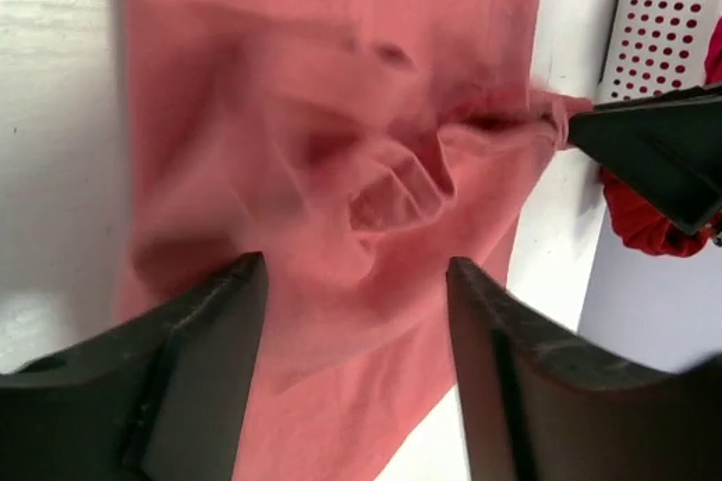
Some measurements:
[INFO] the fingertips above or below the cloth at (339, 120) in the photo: below
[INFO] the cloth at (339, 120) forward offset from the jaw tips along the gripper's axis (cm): 6
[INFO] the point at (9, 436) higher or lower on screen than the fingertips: lower
